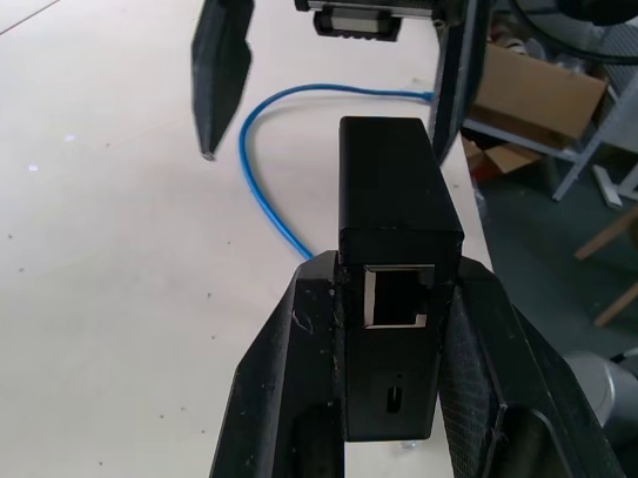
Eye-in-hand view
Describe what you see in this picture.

A black gripper holds a small black box with a square port above a white table, with a blue cable, another gripper and some cardboard in the background.

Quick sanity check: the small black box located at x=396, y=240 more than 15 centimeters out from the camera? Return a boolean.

False

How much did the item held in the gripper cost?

I can't tell its price from the photo.

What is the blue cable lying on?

The white table.

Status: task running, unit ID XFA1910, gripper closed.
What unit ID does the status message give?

The unit ID is XFA1910.

